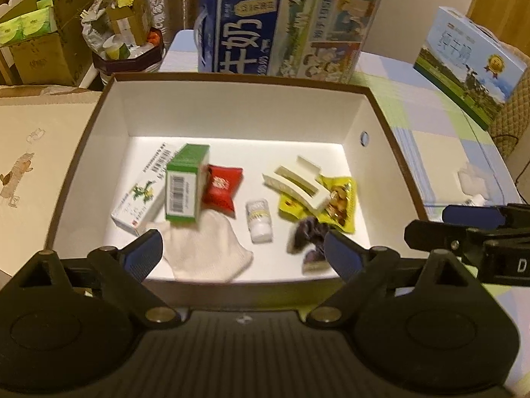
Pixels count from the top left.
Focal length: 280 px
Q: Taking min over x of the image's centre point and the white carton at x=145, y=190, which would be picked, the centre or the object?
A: the object
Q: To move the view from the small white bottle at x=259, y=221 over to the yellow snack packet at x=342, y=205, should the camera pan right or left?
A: right
